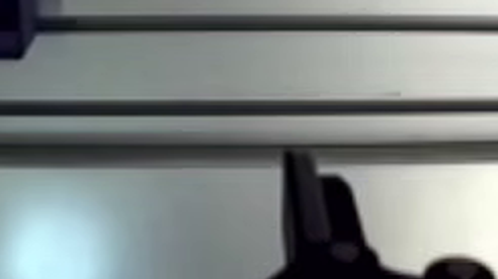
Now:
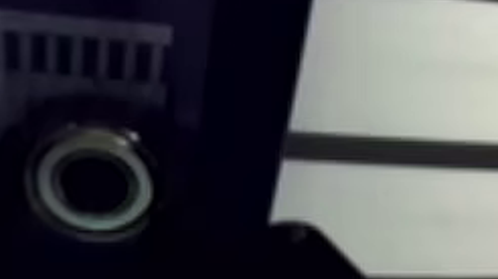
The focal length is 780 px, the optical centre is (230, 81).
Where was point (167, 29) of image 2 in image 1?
out of view
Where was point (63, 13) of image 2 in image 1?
out of view
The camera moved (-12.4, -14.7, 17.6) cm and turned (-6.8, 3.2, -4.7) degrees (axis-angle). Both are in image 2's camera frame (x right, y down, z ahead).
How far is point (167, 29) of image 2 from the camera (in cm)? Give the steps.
Same point in image 1: out of view, so can't triangulate
Depth by eye ~ 17.3 cm
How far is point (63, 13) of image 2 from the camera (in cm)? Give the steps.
Same point in image 1: out of view, so can't triangulate
Depth by eye ~ 17.0 cm
